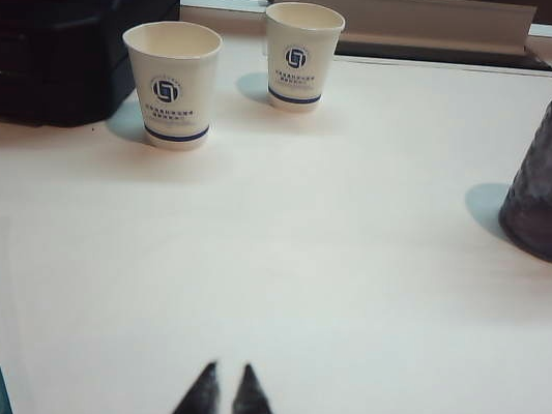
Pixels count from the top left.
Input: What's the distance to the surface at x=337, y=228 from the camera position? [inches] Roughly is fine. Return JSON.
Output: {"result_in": 13}
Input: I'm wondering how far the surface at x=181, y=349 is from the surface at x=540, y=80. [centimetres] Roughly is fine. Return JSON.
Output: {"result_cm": 57}
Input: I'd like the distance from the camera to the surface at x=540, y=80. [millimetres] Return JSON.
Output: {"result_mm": 594}
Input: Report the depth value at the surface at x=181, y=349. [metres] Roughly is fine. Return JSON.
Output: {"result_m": 0.25}
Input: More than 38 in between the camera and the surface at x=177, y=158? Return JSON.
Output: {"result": false}
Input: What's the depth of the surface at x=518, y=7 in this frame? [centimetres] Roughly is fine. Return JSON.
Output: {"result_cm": 65}
